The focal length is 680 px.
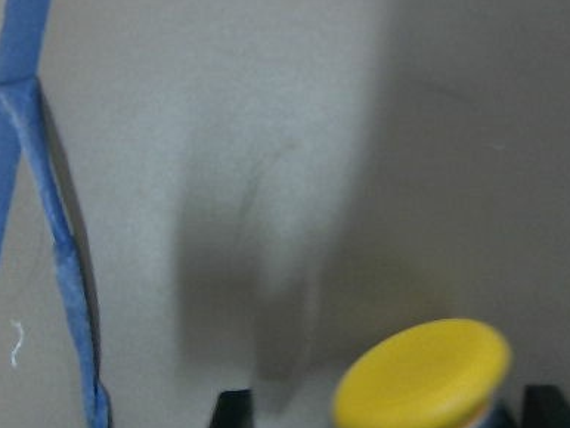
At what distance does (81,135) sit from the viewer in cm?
16.3

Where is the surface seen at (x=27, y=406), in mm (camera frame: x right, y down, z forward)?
(-64, 48, 179)

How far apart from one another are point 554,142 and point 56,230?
4.67 inches

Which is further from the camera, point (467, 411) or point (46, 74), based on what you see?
point (46, 74)

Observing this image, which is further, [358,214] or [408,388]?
[358,214]

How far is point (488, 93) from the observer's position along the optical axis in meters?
0.151

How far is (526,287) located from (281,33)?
0.082m

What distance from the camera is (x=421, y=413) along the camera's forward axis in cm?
13.1

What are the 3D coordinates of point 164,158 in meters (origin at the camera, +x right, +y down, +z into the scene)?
(-0.028, -0.013, 0.162)

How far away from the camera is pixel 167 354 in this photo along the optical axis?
17.2cm

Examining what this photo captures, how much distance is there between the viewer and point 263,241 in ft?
0.537

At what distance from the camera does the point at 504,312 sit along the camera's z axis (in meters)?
0.161

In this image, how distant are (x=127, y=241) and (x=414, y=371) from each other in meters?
0.074

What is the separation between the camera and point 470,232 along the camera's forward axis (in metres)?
0.158

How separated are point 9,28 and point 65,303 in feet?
0.216

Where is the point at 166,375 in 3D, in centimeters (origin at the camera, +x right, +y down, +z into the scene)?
(-2.9, 4.0, 17.3)

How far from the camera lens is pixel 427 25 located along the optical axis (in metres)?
0.150

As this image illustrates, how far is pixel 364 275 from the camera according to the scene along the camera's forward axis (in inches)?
6.42

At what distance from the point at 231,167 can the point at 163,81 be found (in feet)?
0.082

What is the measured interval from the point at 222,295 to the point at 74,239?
3.8cm

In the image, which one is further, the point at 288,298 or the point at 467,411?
the point at 288,298
